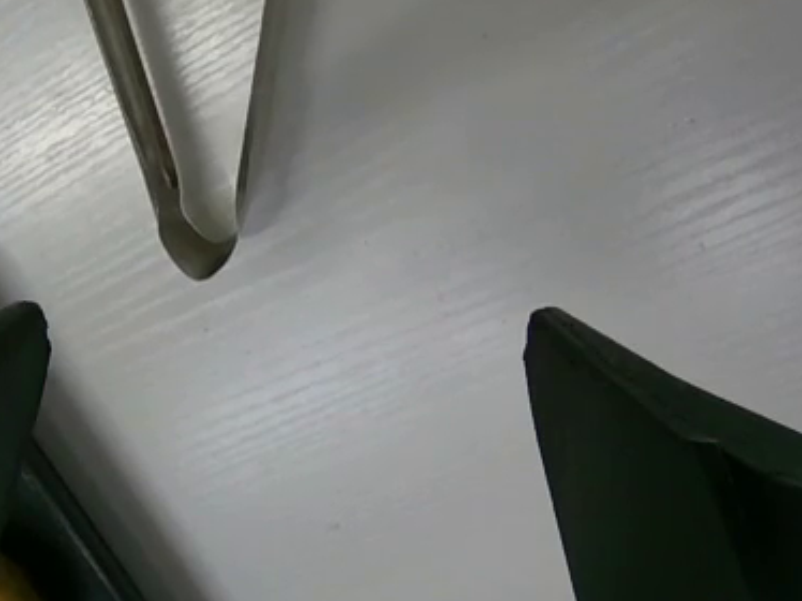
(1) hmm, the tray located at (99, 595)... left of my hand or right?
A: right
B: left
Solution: B: left
